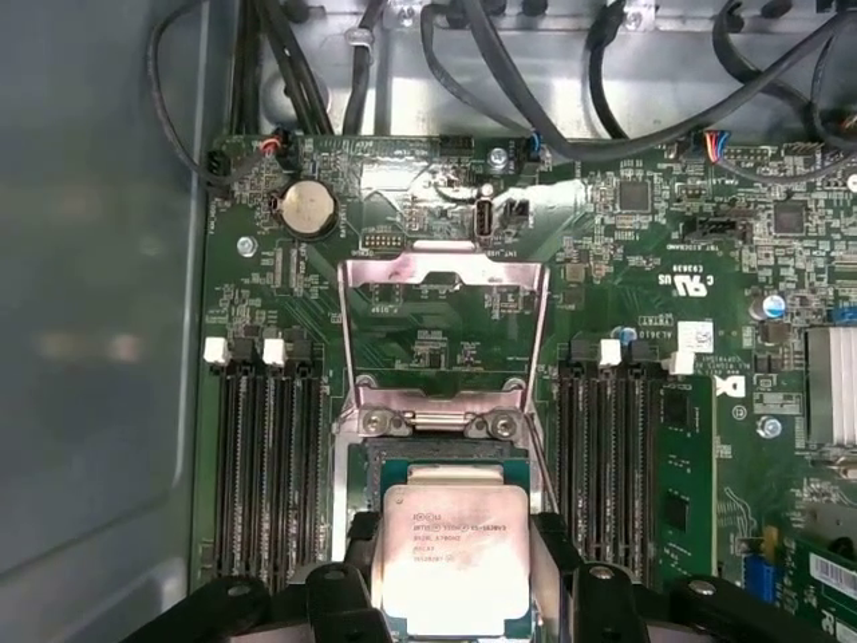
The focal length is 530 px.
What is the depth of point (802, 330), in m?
0.195
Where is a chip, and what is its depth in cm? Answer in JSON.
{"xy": [790, 213], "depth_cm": 19.7}
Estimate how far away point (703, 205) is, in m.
0.199
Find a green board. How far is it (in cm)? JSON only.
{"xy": [611, 227], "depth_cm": 19.9}
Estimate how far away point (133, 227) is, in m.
0.160
